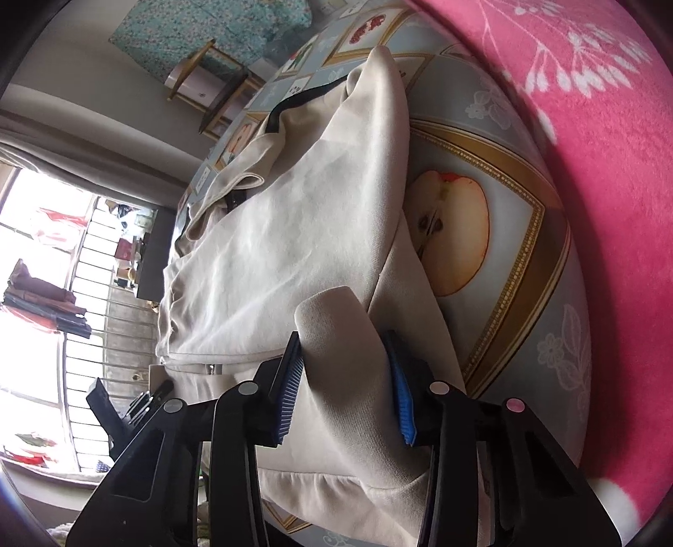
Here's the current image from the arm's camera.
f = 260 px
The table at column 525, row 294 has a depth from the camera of 4 inches.
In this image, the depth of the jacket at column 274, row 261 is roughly 8 inches.
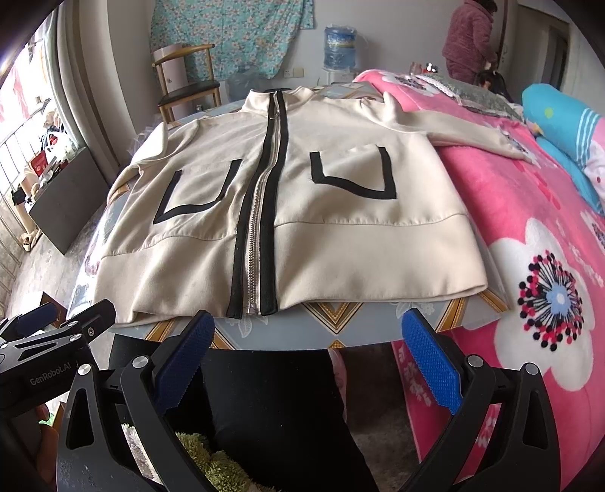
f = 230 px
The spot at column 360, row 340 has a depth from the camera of 7 inches.
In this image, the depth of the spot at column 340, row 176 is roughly 11 inches.
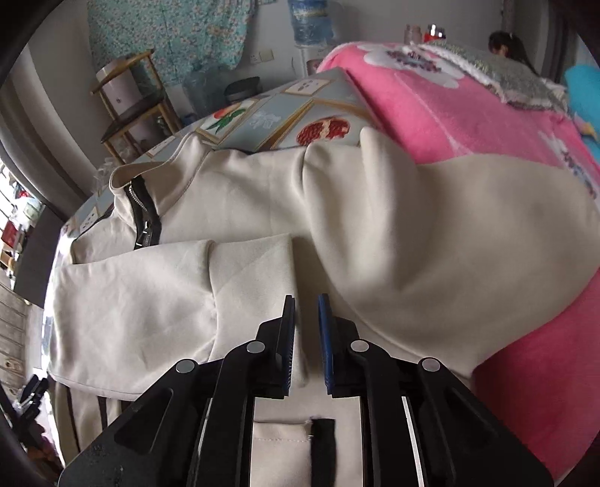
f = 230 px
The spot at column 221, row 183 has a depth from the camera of 8 inches.
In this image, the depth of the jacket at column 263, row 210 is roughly 7 inches.
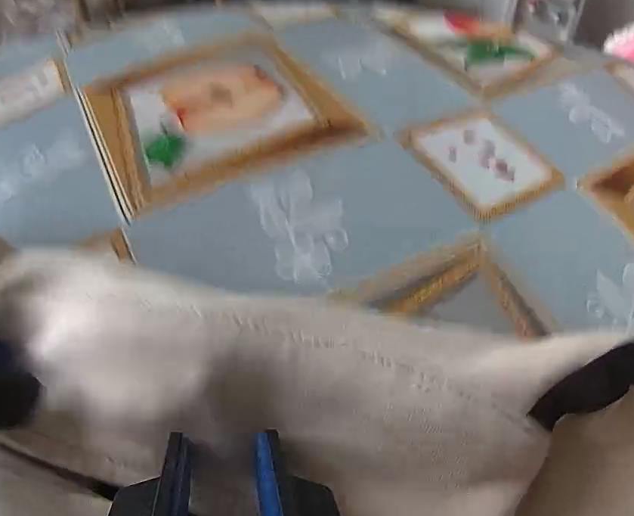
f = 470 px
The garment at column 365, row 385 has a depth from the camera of 4 inches.
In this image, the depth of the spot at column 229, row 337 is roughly 4 inches.
